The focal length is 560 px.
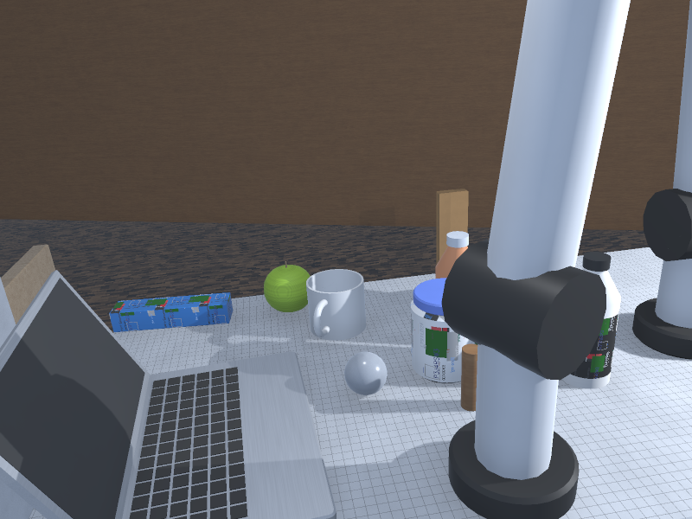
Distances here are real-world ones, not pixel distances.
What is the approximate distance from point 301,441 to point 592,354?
1.186 ft

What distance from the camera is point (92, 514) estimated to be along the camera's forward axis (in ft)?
1.659

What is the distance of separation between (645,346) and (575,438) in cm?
23.8

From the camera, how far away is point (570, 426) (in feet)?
2.095

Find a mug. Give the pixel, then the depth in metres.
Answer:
[336,307], 0.824 metres

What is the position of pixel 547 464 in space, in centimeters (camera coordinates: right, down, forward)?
(19.1, 19.3, 53.3)

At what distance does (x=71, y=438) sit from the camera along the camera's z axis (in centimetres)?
53.6

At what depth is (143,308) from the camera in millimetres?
907

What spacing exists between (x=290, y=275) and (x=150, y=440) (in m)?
0.344

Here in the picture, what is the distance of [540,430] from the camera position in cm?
50.6

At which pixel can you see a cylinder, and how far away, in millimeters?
[469, 376], 656 millimeters

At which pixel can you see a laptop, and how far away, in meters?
[150,427], 0.663 meters

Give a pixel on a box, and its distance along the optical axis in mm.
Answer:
(171, 312), 903 mm

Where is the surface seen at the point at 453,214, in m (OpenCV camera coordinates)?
(0.526, -0.222, 2.758)

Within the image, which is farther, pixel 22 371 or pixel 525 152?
pixel 22 371

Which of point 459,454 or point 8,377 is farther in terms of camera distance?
point 459,454

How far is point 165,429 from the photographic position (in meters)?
0.659

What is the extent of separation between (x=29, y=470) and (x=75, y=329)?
220 mm

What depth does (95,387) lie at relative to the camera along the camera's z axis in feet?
2.053

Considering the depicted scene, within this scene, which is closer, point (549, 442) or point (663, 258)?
point (549, 442)

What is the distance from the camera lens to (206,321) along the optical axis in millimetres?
912
